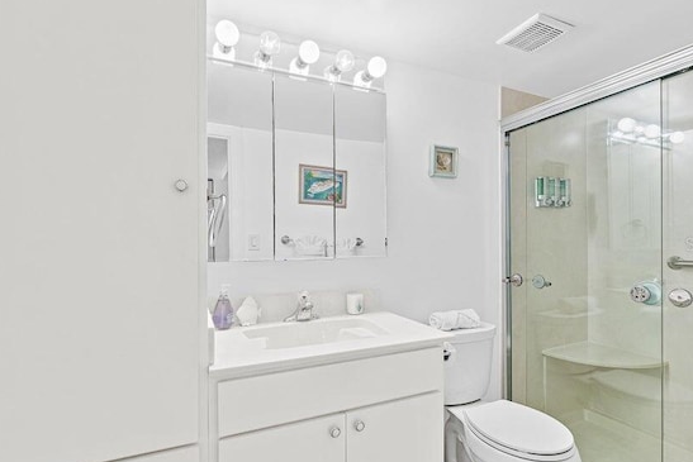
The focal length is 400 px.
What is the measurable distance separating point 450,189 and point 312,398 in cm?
131

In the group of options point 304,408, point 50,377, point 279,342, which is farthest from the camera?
point 279,342

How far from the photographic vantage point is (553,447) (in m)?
1.38

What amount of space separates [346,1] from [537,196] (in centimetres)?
135

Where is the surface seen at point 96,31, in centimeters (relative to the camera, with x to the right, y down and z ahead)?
(-55, -44, 92)

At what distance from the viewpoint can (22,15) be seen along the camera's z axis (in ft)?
2.85

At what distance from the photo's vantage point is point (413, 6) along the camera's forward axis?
60.0 inches

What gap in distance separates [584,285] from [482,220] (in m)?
0.59

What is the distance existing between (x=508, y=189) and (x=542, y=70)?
0.61 meters

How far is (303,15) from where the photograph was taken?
159 centimetres

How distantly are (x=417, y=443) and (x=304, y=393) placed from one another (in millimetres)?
464

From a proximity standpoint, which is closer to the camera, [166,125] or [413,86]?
[166,125]

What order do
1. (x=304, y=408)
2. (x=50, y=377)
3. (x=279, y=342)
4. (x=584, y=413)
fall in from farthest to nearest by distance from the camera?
1. (x=584, y=413)
2. (x=279, y=342)
3. (x=304, y=408)
4. (x=50, y=377)

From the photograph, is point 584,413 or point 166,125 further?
point 584,413

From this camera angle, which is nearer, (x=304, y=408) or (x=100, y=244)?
(x=100, y=244)

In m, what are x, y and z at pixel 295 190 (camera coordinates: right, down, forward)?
(-0.21, -0.17, 1.69)

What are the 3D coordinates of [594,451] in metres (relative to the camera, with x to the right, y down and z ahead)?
(1.18, 1.04, 1.84)

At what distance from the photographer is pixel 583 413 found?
1942 mm

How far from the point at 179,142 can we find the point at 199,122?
0.07 m

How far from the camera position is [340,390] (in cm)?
120

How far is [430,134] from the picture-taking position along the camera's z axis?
79.6 inches

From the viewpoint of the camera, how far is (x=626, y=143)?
1773 mm

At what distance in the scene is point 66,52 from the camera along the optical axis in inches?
35.4
